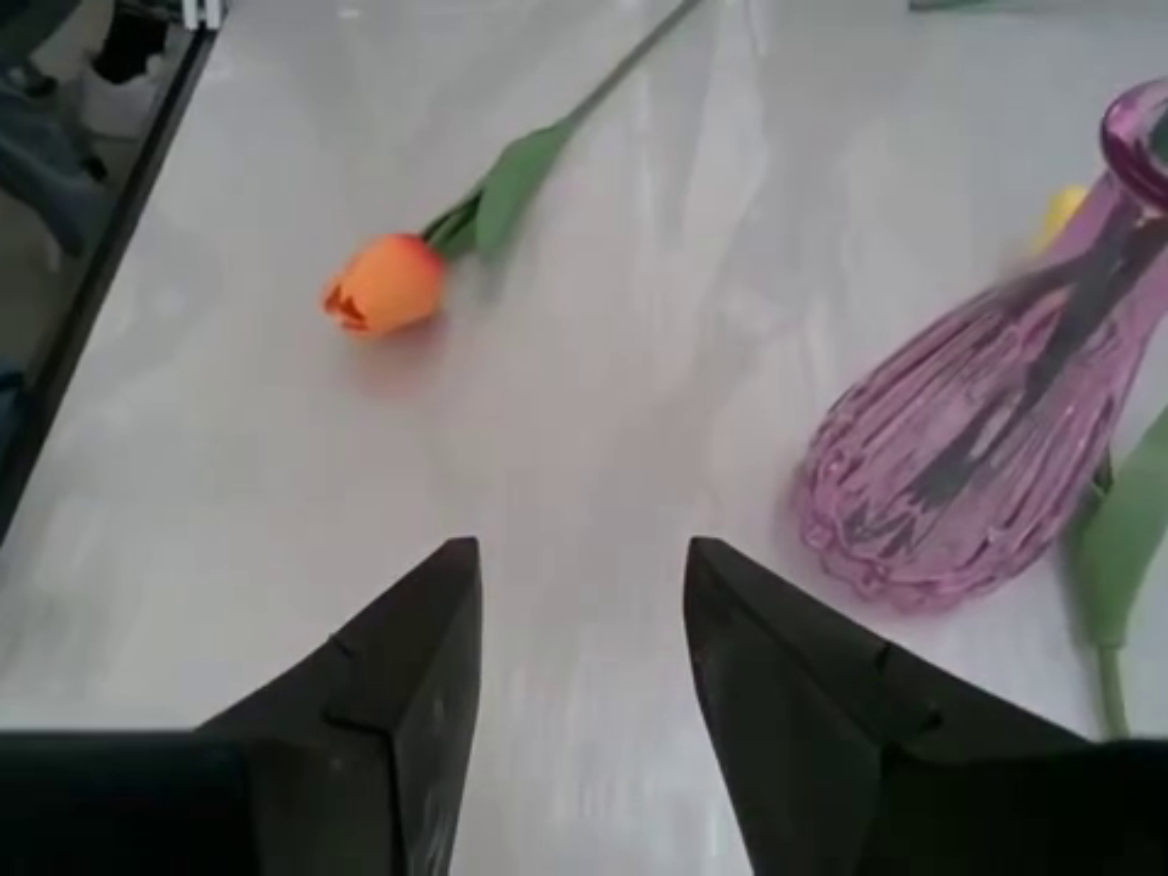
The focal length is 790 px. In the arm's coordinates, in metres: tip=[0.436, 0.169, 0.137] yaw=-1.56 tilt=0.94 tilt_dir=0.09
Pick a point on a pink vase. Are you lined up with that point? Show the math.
Pink vase: pixel (989, 439)
Spot straight below the gripper: (595, 765)
Error right in the picture ~ 0.097 m
Error up in the picture ~ 0.060 m
Picture right, in the arm's axes = (cos(yaw), sin(yaw)) = (cos(-1.56), sin(-1.56)) = (0.011, -1.000)
Picture up, in the arm's axes = (-sin(yaw), cos(yaw)) = (1.000, 0.011)
Move = error right * picture right + error up * picture up = 0.097 * (0.011, -1.000) + 0.060 * (1.000, 0.011) = (0.061, -0.096) m
Goal = tip + move = (0.436, 0.169) + (0.061, -0.096) = (0.497, 0.073) m
Distance to move = sqrt(0.061**2 + (-0.096)**2) = 0.114 m
Lined up (within 0.02 m)? 0.114 >= 0.02, so no
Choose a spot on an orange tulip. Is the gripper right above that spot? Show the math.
Orange tulip: pixel (385, 283)
Spot straight below the gripper: (595, 765)
Error right in the picture ~ -0.064 m
Error up in the picture ~ 0.149 m
Picture right, in the arm's axes = (cos(yaw), sin(yaw)) = (cos(-1.56), sin(-1.56)) = (0.011, -1.000)
Picture up, in the arm's axes = (-sin(yaw), cos(yaw)) = (1.000, 0.011)
Move = error right * picture right + error up * picture up = -0.064 * (0.011, -1.000) + 0.149 * (1.000, 0.011) = (0.148, 0.066) m
Goal = tip + move = (0.436, 0.169) + (0.148, 0.066) = (0.584, 0.235) m
Distance to move = sqrt(0.148**2 + 0.066**2) = 0.162 m
Lined up (within 0.02 m)? 0.162 >= 0.02, so no
